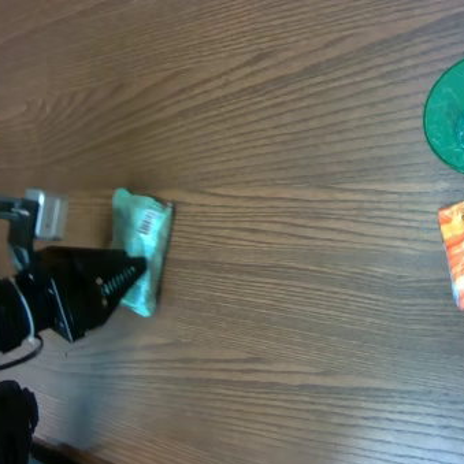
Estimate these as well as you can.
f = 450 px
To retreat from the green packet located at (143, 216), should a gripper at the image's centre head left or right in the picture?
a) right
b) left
a)
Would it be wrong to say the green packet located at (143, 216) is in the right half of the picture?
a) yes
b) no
a)
